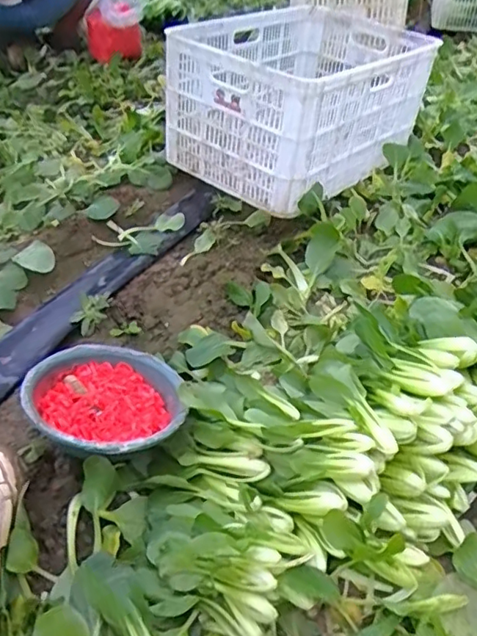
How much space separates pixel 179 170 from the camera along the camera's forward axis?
4.728 feet

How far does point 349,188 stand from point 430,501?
2.781 ft

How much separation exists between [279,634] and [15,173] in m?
1.221

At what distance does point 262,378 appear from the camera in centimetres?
101.1

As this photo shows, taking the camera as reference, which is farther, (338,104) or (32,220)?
(32,220)

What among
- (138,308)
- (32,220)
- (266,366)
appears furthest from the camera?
(32,220)

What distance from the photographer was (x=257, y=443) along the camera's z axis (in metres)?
0.815

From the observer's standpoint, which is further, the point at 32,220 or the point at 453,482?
the point at 32,220

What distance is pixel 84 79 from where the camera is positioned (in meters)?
1.923

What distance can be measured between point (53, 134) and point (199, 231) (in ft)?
2.146

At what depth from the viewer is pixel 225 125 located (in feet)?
4.362

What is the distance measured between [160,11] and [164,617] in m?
2.297

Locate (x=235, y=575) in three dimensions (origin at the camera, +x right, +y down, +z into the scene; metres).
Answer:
(-0.003, 0.309, 0.693)

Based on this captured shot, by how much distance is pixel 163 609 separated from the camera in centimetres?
70.1

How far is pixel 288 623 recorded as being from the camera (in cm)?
71.3

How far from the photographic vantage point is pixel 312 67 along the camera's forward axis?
1733mm

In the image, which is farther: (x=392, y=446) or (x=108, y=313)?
(x=108, y=313)

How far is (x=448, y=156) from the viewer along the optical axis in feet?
5.200

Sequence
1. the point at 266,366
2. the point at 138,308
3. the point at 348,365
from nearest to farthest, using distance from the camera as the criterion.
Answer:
1. the point at 348,365
2. the point at 266,366
3. the point at 138,308

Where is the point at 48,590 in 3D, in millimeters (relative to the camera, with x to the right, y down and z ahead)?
(-236, 339, 717)

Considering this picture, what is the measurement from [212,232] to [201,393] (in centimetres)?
55.8

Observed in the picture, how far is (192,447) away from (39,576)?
0.836 feet

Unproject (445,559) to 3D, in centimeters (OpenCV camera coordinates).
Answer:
(28.0, 32.6, 78.2)
